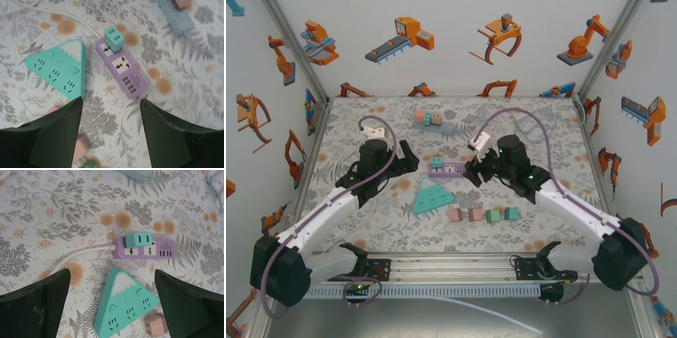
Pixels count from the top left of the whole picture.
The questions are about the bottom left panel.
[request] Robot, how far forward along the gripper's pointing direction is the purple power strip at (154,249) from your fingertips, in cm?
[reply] 13.5
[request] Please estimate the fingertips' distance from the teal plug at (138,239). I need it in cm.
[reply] 12.4
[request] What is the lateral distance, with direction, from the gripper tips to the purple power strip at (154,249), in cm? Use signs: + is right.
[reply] 9.9
